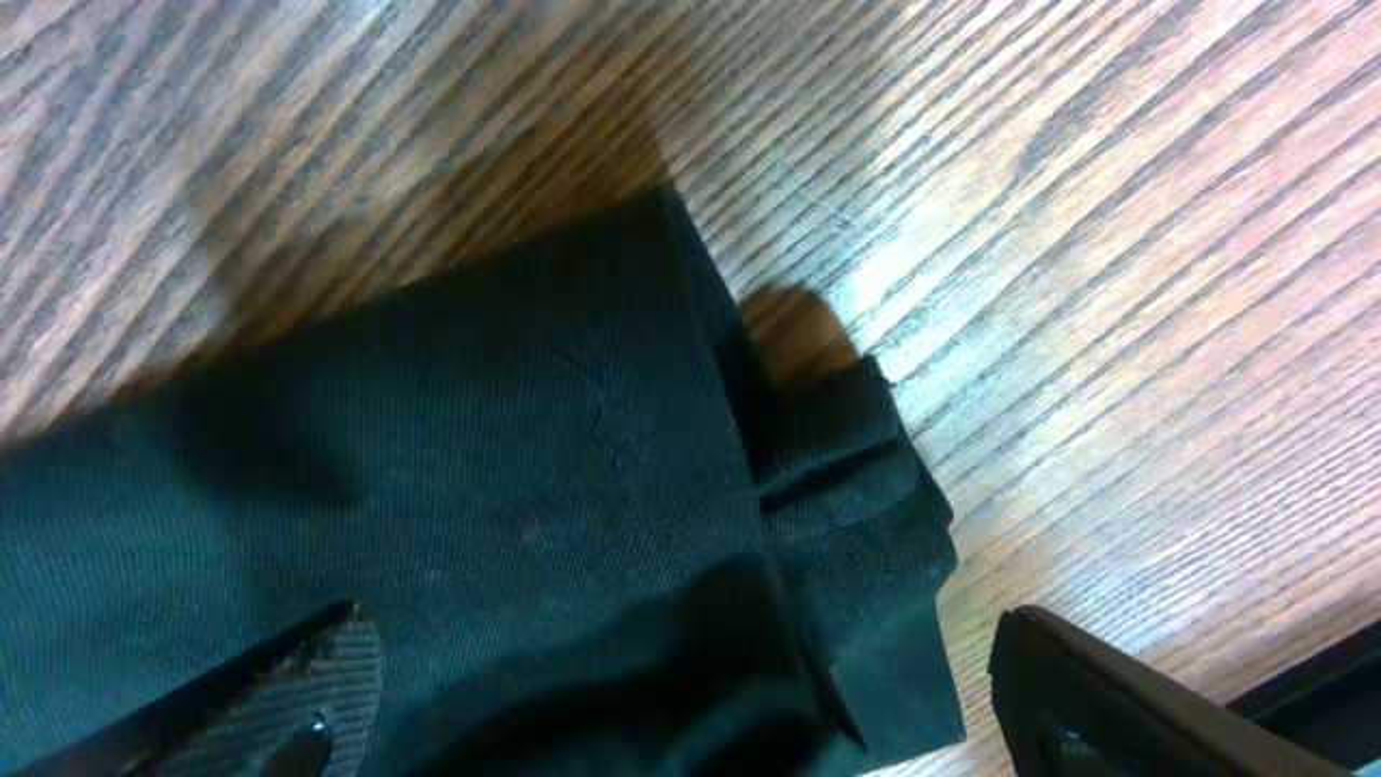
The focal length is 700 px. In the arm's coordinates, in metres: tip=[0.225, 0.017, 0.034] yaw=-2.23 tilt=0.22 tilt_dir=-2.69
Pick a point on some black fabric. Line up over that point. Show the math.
Black fabric: pixel (510, 460)
Going straight down, the gripper lands at: (652, 511)
Offset right in the picture ≈ -0.022 m
Offset up in the picture ≈ 0.011 m
Picture right, in the arm's axes = (cos(yaw), sin(yaw)) = (cos(-2.23), sin(-2.23)) = (-0.612, -0.790)
Picture up, in the arm's axes = (-sin(yaw), cos(yaw)) = (0.790, -0.612)
Move = offset right * picture right + offset up * picture up = -0.022 * (-0.612, -0.790) + 0.011 * (0.790, -0.612) = (0.022, 0.011) m
Target = tip + move = (0.225, 0.017) + (0.022, 0.011) = (0.247, 0.028) m
Distance to move = sqrt(0.022^2 + 0.011^2) = 0.025 m
Lined up before the move (within 0.02 m)? 0.025 >= 0.02, so no
